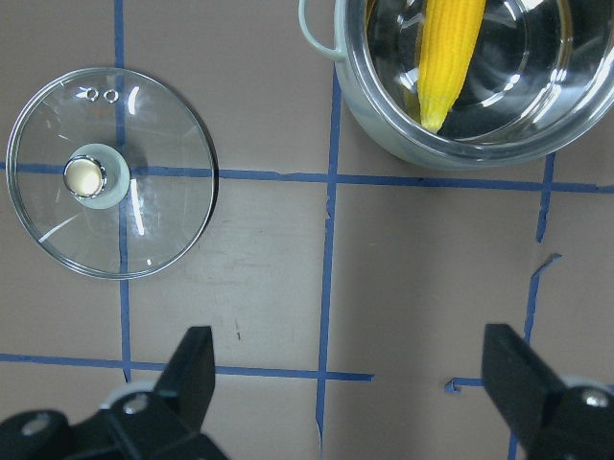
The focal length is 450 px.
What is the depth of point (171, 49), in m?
0.479
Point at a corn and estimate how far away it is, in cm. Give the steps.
Pixel: (446, 43)
Edges: (419, 58), (467, 68)
Size in the image = √((467 − 419)² + (68 − 58)²) = 49 px
Real size ≈ 4.3 cm
Depth = focal length × real size ÷ size in the image = 450 × 4.3 ÷ 49 = 39.5 cm
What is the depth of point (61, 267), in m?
0.523
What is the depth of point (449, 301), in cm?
51.6
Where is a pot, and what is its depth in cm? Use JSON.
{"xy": [538, 86], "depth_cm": 42.2}
